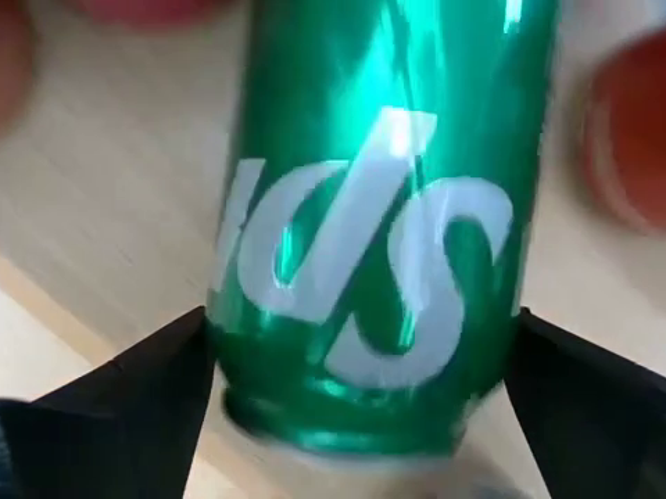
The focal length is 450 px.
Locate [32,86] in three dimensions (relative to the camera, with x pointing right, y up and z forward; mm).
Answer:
(-104, 56, 151)

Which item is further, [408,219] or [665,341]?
[665,341]

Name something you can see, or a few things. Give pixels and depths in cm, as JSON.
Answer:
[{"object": "green can", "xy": [378, 208], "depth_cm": 7.1}]

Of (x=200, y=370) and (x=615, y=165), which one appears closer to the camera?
(x=200, y=370)

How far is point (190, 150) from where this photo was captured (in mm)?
157

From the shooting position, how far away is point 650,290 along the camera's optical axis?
16.7cm

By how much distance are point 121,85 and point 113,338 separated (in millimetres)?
91

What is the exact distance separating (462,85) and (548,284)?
0.11 metres

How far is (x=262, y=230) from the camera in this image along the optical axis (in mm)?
76

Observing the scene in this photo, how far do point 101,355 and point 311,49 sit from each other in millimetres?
142

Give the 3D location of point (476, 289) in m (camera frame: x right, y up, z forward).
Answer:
(0.024, -0.007, 0.076)

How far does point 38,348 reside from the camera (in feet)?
0.52

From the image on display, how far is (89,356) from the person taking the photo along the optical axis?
16.2cm

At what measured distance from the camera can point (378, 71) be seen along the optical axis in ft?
0.22

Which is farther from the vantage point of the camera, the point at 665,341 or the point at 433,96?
the point at 665,341

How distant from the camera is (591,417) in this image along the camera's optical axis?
2.94 inches

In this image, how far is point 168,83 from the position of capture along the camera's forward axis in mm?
153

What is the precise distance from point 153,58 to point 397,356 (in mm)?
134
